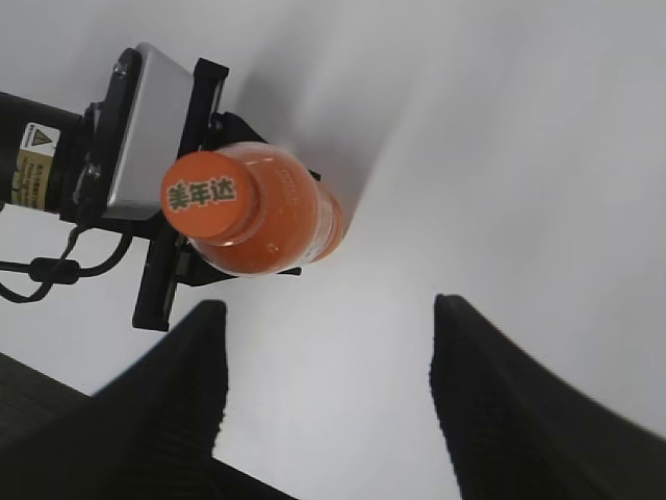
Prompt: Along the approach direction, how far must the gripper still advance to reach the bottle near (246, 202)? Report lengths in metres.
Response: Around 0.057 metres forward.

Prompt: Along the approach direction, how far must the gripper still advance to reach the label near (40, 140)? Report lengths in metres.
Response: Around 0.155 metres forward.

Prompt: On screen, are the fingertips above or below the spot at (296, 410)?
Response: The fingertips appear above the spot at (296, 410) in the picture.

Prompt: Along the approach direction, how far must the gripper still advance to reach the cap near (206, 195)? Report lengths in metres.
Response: Around 0.056 metres forward.

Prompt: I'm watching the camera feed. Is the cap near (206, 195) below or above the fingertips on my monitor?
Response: In the camera image, the cap near (206, 195) is above the fingertips.

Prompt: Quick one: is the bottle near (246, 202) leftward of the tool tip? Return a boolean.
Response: true

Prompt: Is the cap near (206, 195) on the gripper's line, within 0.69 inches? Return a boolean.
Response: false

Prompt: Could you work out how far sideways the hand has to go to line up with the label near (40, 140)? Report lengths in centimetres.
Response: 14.1 centimetres left or so.

